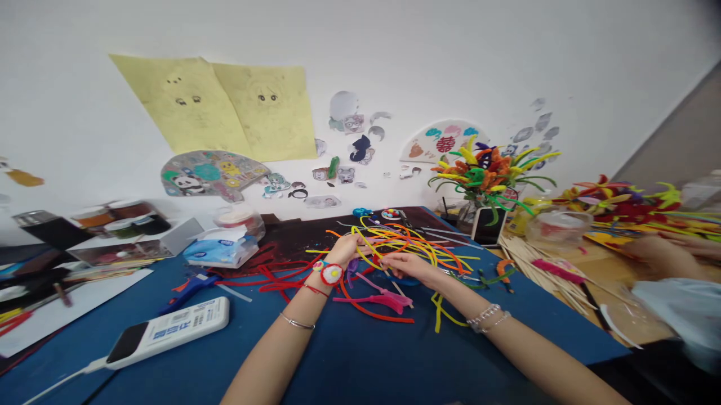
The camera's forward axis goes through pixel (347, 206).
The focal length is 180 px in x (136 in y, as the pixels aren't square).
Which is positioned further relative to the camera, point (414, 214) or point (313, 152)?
point (414, 214)

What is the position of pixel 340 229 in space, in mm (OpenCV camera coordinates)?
(-24, 105, 615)

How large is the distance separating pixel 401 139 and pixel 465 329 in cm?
64.5

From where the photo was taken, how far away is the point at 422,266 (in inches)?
13.67

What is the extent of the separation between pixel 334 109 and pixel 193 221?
71.3 cm

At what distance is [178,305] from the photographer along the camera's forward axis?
0.35m

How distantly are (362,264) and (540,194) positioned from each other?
2.103ft

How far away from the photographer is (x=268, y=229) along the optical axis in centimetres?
63.5

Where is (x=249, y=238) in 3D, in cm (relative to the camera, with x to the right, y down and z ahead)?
(-26.6, 11.3, 48.4)

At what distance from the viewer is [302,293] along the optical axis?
0.892ft

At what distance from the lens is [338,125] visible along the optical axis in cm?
53.6

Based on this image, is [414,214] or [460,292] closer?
[460,292]

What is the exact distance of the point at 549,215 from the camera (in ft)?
1.61

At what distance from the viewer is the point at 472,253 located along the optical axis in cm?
47.8

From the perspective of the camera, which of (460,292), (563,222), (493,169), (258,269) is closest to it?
(460,292)

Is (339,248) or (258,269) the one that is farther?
(258,269)

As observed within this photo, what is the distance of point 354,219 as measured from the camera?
0.67 m

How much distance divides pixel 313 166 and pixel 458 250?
0.56 m

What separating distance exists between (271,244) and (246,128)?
0.45 m

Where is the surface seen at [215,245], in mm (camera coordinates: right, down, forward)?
(-340, 133, 459)

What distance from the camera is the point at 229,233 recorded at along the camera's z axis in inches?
18.20

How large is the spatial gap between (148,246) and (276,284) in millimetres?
579

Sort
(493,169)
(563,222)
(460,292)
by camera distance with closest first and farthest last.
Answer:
(460,292), (493,169), (563,222)
